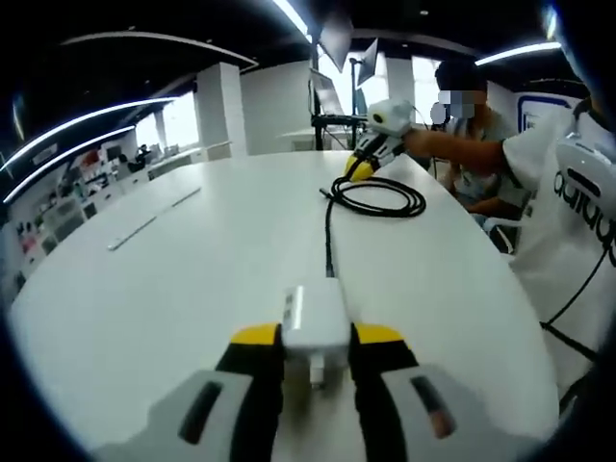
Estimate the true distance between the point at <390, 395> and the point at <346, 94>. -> Estimated: 199.1 in.
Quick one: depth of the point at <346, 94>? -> Maybe 153.7 in.
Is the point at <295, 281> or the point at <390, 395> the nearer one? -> The point at <390, 395> is closer to the camera.
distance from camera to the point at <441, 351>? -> It's 3.7 in away.
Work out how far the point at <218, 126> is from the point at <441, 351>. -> Somewhere around 192.9 in.
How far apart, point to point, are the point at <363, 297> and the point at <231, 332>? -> approx 4.1 in
